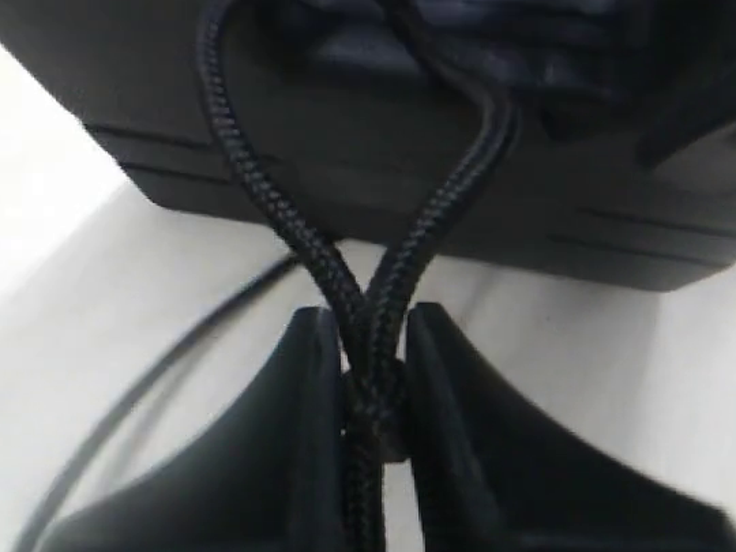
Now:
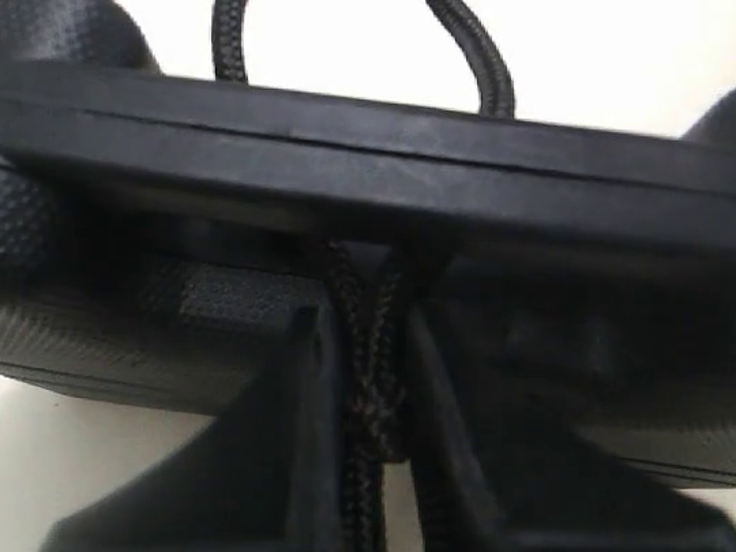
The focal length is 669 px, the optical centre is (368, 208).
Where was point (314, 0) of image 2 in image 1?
out of view
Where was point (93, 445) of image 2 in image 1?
[182, 249]
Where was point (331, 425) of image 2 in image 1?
on the gripper
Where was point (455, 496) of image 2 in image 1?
on the gripper
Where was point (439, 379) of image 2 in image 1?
on the gripper
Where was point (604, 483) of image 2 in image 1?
on the gripper
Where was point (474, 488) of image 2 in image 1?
on the gripper
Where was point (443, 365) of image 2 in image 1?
on the gripper
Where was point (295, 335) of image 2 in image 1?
on the gripper
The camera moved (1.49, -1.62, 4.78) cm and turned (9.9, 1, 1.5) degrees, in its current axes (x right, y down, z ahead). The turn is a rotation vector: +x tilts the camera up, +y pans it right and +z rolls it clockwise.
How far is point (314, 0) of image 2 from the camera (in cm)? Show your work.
Match in image 1: out of view, so can't triangulate
Depth ≈ 49.0 cm
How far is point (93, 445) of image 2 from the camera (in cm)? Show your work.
Match in image 1: (182, 249)
Lens distortion: small
Without the rotation = (182, 249) rotated by (-9.9, -1, -1.5) degrees = (167, 373)
Shift in x = 167 - 93 = 74 px
Pixels from centre = 167 - 368 = -201 px
Depth = (focal length × move right - pixels from centre × move ahead) / shift = (669 × 1.49 - (-201) × 4.78) / 74 = (996.81 - (-960.78)) / 74 = 1957.59 / 74 = 26.5 cm
